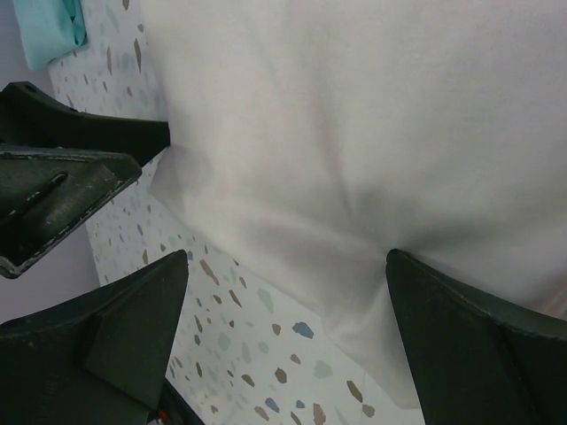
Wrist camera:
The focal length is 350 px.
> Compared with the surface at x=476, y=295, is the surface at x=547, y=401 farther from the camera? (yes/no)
no
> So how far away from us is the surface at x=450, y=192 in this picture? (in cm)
11.9 centimeters
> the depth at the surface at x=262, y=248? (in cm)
19.7 centimeters
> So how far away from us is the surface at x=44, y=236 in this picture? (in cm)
17.9 centimeters
